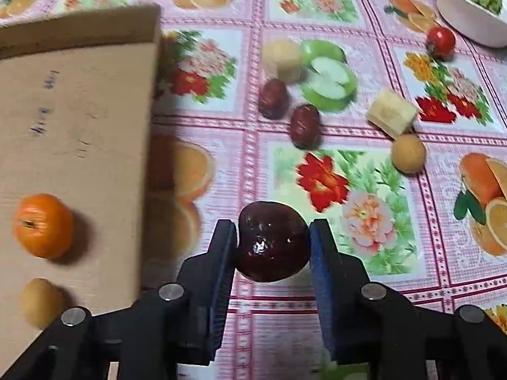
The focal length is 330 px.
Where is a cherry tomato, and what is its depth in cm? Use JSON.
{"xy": [440, 41], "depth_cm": 28.4}
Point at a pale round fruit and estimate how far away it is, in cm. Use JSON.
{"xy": [42, 302], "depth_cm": 12.0}
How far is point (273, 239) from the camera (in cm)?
11.1
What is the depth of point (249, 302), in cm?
16.2
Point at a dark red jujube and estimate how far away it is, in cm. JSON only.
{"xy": [270, 249], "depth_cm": 11.1}
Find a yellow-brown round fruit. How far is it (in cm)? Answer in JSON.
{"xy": [408, 154], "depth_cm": 20.7}
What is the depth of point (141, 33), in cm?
26.3
